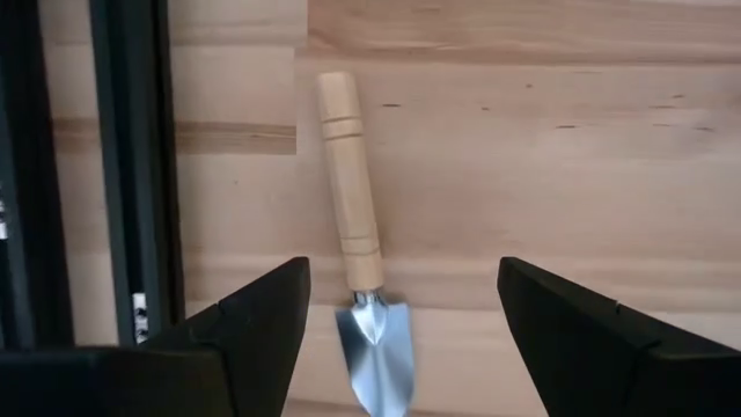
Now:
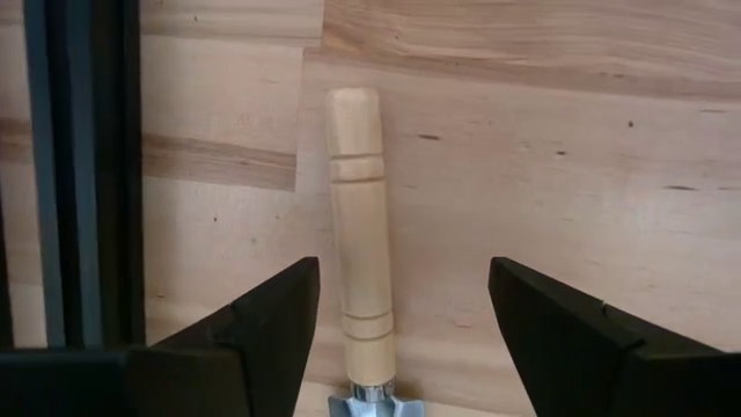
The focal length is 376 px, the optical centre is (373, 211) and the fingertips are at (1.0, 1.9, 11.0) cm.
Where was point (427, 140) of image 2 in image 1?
[390, 108]
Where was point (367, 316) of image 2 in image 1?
[359, 236]
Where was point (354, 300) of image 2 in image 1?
[348, 226]
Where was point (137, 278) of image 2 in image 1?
[178, 235]
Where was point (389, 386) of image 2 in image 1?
[380, 291]
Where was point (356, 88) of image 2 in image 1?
[336, 72]
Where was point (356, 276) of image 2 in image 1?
[348, 208]
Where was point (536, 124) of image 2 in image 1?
[466, 90]
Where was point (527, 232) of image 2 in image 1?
[470, 168]
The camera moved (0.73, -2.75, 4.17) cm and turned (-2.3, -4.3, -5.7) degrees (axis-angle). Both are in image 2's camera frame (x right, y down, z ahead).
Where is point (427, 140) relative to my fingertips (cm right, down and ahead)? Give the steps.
In image 1: (390, 108)
Lens distortion: small
Corrected for the turn = (390, 108) rotated by (2.3, 4.3, 5.7) degrees = (430, 94)
Shift in y = 94 - 140 = -46 px
Pixels from centre = 94 - 211 = -117 px
Depth = (focal length * move down - pixels from centre * move ahead) / shift = (376 * (-2.75) - (-117) * 4.17) / (-46) = (-1034 - (-487.89)) / (-46) = -546.11 / (-46) = 11.9 cm
Right of the camera = (x - centre x) * depth / focal length = (427 - 373) * 11.9 / 376 = 1.7 cm
Down from the camera = (y - centre y) * depth / focal length = (140 - 211) * 11.9 / 376 = -2.2 cm
From the fingertips = (right, down, depth) - fingertips = (1.7, -2.2, 11.9) - (1.0, 1.9, 11.0) = (0.7, -4.1, 0.9) cm
Between the fingers? no
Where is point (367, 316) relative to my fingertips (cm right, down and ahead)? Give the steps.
In image 1: (359, 236)
Lens distortion: small
Corrected for the turn = (359, 236) rotated by (2.3, 4.3, 5.7) degrees = (386, 221)
Shift in y = 221 - 316 = -95 px
Pixels from centre = 221 - 211 = 10 px
Depth = (focal length * move down - pixels from centre * move ahead) / shift = (376 * (-2.75) - 10 * 4.17) / (-95) = (-1034 - 41.7) / (-95) = -1075.7 / (-95) = 11.3 cm
Right of the camera = (x - centre x) * depth / focal length = (367 - 373) * 11.3 / 376 = -0.2 cm
Down from the camera = (y - centre y) * depth / focal length = (316 - 211) * 11.3 / 376 = 3.2 cm
From the fingertips = (right, down, depth) - fingertips = (-0.2, 3.2, 11.3) - (1.0, 1.9, 11.0) = (-1.2, 1.3, 0.3) cm
Between the fingers? maybe
